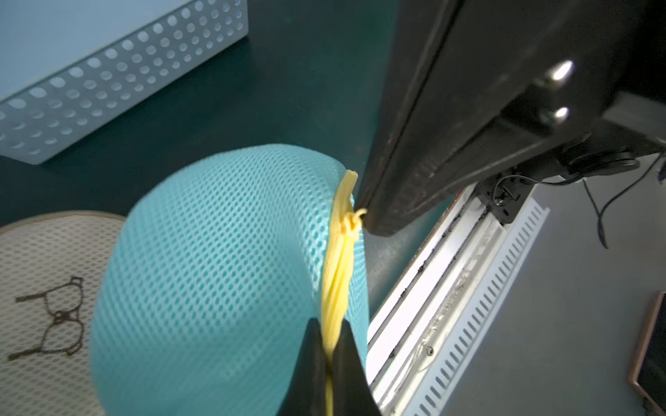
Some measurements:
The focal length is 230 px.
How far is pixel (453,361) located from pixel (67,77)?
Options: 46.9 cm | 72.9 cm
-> 46.9 cm
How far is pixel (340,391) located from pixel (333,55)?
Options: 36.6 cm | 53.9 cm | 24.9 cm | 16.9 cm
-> 36.6 cm
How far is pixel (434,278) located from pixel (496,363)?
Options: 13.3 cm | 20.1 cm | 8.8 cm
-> 13.3 cm
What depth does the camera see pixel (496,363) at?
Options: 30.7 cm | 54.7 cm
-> 30.7 cm
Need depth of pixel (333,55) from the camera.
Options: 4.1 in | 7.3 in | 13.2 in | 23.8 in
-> 13.2 in
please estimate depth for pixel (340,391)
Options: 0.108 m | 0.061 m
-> 0.061 m
